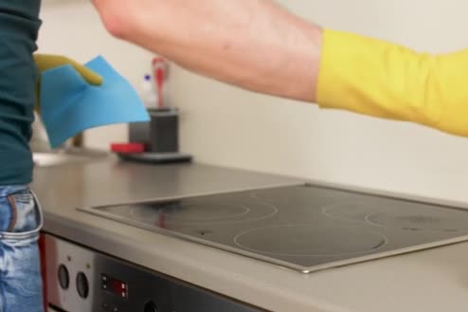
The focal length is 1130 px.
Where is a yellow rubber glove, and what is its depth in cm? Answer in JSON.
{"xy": [59, 62], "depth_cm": 204.4}
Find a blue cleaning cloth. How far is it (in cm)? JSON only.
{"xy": [86, 100], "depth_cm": 198.8}
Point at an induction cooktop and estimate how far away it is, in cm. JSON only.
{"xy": [301, 224], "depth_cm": 193.7}
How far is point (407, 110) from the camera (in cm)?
147.7
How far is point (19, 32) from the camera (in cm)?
161.8
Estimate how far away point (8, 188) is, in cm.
162.1
